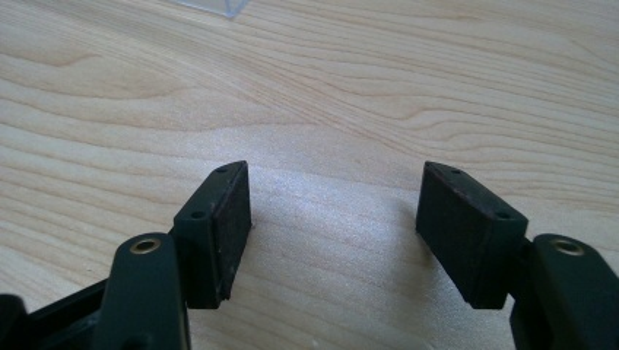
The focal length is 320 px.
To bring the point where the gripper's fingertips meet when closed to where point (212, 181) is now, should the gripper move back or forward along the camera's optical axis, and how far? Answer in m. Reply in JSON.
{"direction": "back", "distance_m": 0.031}

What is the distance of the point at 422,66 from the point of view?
14.4 cm

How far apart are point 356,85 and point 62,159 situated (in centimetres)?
12.1

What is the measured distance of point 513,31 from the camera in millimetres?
157

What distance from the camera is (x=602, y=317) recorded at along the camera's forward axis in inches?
1.84

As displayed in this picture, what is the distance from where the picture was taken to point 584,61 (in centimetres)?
14.7

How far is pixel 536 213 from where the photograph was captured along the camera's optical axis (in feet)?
0.359

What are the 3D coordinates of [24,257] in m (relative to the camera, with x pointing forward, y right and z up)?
(0.100, -0.091, -0.027)

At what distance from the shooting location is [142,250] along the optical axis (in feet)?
0.200

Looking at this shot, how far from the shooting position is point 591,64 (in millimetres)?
146

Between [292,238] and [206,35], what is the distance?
111mm

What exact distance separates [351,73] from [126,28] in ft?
0.374

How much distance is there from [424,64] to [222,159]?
10.0 cm

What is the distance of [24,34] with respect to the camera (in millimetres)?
153

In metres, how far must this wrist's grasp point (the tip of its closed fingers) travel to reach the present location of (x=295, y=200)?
0.014

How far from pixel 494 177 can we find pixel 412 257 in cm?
4.6

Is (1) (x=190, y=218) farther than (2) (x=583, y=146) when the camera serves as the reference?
No

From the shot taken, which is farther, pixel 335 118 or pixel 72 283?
pixel 335 118

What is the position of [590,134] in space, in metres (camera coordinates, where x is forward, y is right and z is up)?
(0.126, 0.115, 0.016)

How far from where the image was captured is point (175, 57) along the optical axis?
145 millimetres

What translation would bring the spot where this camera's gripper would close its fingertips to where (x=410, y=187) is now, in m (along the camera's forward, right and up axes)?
(0.004, 0.029, -0.001)

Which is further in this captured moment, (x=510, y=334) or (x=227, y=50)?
(x=227, y=50)

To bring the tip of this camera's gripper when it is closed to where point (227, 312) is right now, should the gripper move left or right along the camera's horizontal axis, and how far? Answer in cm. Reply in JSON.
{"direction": "left", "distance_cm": 3.2}

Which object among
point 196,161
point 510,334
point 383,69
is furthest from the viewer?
point 383,69

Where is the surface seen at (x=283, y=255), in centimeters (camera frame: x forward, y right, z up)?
(10.1, -0.7, -2.6)

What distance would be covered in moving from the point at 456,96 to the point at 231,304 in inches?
4.76

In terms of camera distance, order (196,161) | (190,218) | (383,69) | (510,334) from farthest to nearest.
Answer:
(383,69)
(196,161)
(510,334)
(190,218)
